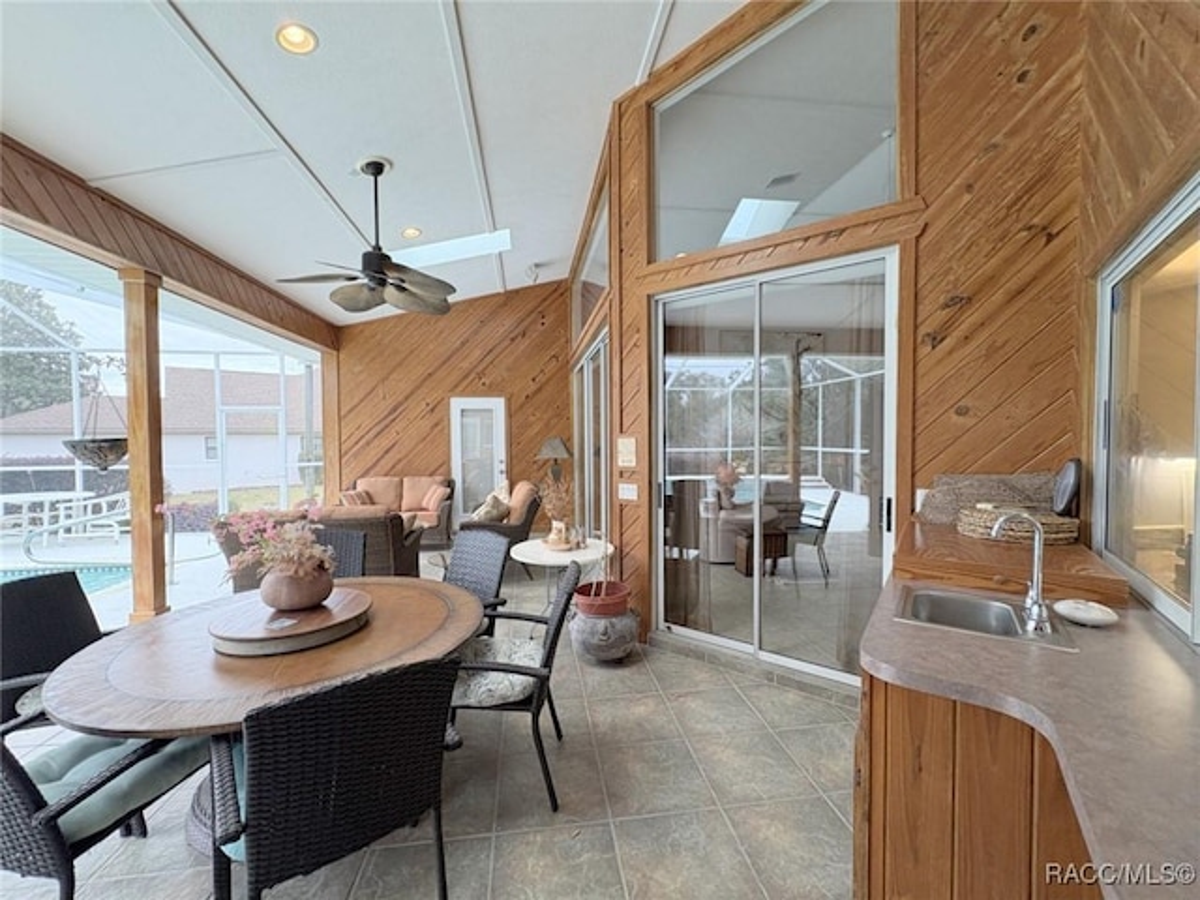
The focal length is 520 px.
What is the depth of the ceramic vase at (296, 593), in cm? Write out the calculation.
Edge pixels: (259, 589), (332, 589)
True span ~ 27.7 cm
Span in pixels = 332 - 259 = 73 px
Depth = focal length * true span / span in pixels = 520 * 27.7 / 73 = 197.3 cm
